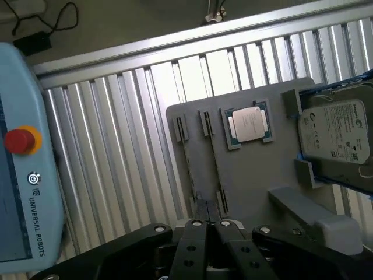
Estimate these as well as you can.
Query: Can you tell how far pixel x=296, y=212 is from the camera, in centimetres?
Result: Around 23.6 cm.
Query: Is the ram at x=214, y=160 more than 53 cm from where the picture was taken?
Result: No.
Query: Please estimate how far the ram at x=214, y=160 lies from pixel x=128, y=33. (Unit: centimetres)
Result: Around 107.6 cm.
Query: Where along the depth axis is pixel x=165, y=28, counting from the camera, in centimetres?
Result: Around 115.0 cm.
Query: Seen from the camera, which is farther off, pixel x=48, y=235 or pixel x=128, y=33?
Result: Pixel x=128, y=33.
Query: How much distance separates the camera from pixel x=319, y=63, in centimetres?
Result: Around 32.3 cm.
